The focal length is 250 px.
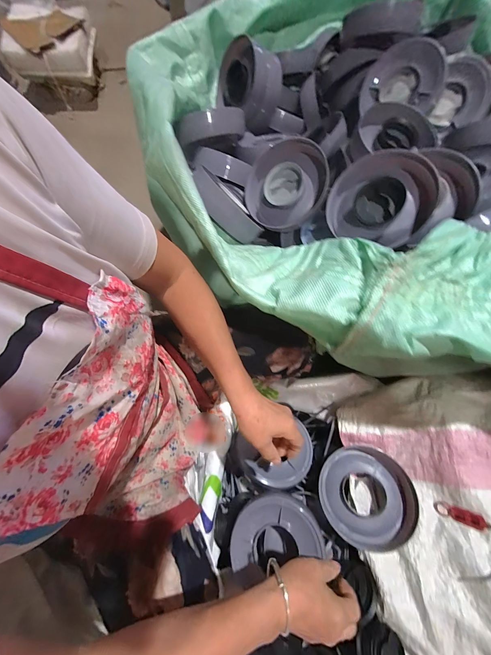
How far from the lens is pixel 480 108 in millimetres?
525

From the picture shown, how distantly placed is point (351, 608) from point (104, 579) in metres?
0.330

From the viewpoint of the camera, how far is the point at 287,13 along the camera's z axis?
0.632m

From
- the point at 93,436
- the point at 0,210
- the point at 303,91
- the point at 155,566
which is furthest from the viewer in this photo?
the point at 303,91

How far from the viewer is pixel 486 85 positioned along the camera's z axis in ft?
1.607

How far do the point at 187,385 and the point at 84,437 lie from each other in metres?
0.220

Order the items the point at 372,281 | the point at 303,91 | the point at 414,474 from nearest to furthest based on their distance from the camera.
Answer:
the point at 372,281 < the point at 414,474 < the point at 303,91

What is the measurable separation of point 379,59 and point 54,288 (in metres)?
0.785

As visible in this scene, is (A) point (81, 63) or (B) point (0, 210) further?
(A) point (81, 63)

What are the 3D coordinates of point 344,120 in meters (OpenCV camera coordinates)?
(0.222, -0.469, 0.587)

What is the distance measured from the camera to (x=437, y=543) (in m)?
0.414

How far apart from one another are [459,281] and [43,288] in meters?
0.448

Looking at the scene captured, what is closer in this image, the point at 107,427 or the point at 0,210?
the point at 0,210

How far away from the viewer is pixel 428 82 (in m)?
0.505

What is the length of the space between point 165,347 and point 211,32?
795mm

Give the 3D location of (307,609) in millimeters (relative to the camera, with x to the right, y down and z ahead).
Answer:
(70, 323, 278)

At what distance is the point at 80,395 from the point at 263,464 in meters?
0.399

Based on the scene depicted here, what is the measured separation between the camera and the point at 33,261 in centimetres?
16.9

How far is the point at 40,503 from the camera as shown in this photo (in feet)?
0.635

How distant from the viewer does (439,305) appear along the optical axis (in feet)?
1.055

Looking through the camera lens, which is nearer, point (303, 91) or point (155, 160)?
point (155, 160)

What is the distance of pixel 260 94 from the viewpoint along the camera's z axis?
667 mm

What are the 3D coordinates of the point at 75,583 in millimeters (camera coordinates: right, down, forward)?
(-365, 548, 507)
